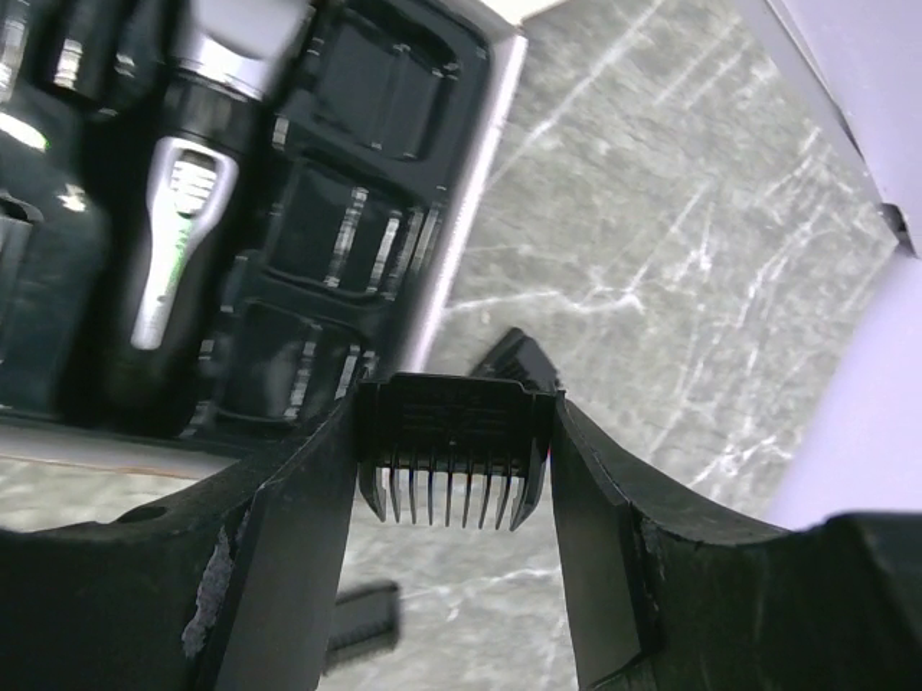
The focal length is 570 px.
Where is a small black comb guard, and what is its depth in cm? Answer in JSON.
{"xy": [463, 428], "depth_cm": 14.0}
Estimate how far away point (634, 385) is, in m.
0.384
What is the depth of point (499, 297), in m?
0.321
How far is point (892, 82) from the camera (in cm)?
38.9
